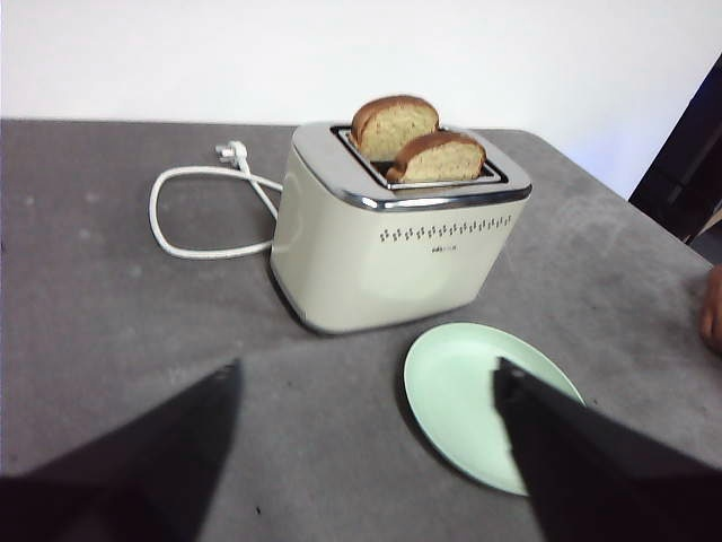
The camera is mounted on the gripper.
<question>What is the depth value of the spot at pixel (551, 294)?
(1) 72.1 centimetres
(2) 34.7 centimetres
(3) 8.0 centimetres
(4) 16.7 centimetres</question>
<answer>1</answer>
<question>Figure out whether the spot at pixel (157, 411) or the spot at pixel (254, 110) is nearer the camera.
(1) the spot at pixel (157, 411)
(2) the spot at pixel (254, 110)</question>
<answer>1</answer>
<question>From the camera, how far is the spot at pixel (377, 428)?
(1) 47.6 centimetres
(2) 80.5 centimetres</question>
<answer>1</answer>
